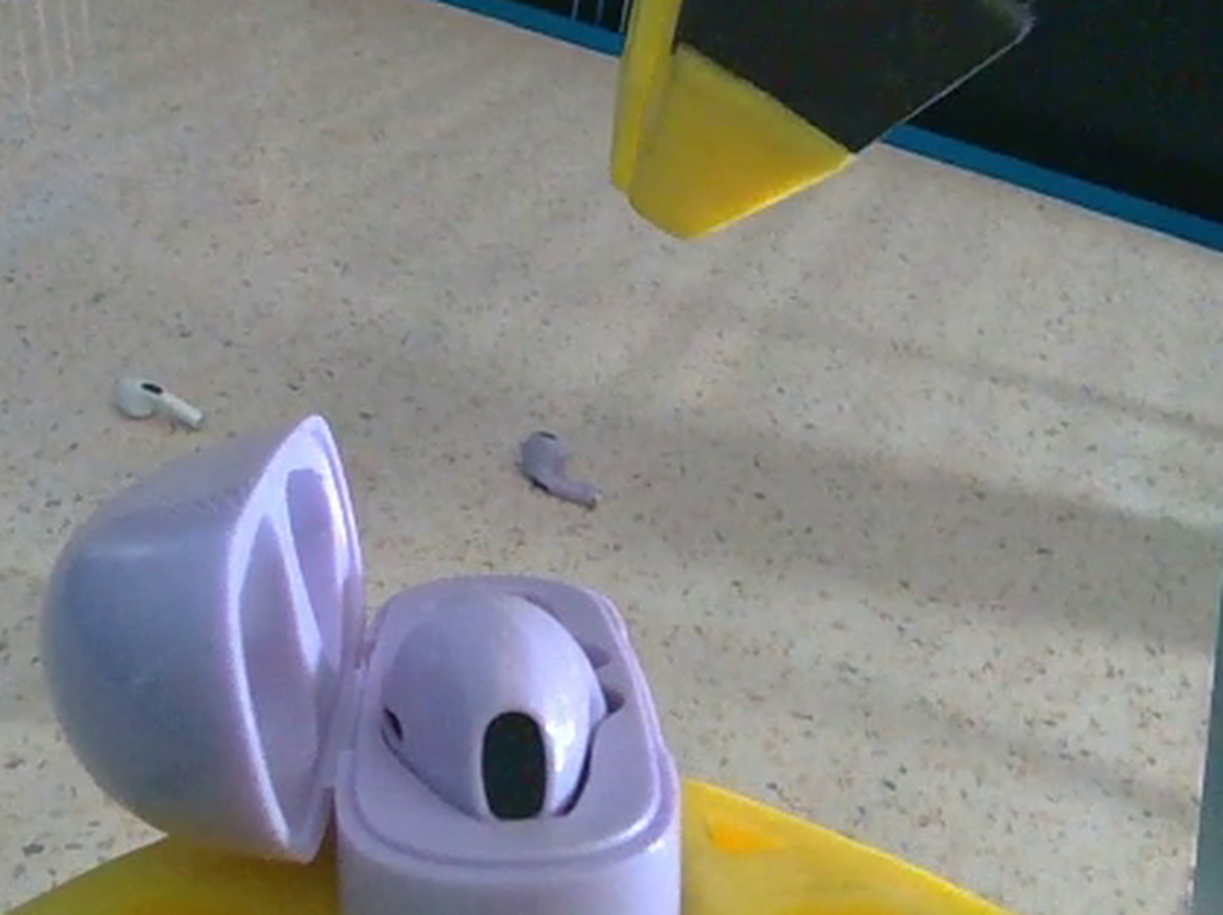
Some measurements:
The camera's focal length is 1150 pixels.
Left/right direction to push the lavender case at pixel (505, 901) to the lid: left.
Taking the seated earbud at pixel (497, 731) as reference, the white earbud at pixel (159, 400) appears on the left side in the photo.
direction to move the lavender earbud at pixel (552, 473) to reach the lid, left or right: left
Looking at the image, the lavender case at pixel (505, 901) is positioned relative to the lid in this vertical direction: down.
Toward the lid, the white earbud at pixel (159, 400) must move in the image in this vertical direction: down.
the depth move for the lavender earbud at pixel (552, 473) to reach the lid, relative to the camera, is closer
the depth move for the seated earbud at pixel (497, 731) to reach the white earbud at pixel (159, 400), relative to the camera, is farther
